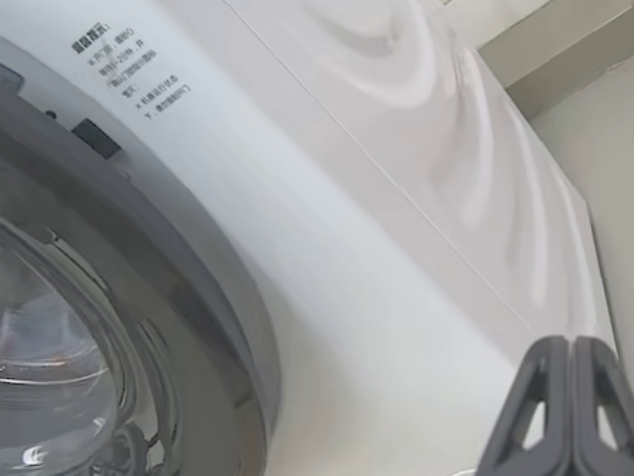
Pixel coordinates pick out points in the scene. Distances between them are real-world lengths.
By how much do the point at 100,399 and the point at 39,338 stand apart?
8.2 centimetres

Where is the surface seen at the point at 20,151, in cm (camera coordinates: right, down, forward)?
(-12.3, -3.8, 35.6)

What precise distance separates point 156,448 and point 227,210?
6.63 inches

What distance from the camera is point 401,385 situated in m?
0.452

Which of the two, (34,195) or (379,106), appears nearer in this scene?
(34,195)

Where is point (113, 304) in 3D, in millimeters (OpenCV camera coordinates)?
(-97, 33, 402)

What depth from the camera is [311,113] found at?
0.389 metres

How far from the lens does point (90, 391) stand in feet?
1.945

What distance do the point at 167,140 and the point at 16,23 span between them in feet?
0.254

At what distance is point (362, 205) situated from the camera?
0.381 m

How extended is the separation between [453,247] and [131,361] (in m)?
0.188

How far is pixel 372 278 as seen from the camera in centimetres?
40.2

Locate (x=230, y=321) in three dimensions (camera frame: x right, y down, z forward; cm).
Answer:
(-4.1, 4.3, 39.3)

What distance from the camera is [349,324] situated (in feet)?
1.402

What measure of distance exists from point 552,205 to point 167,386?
0.370m

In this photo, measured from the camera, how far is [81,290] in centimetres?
40.1

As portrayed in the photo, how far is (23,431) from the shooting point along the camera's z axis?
594mm

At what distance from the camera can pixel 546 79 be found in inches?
39.02

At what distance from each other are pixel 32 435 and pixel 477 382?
1.107 feet
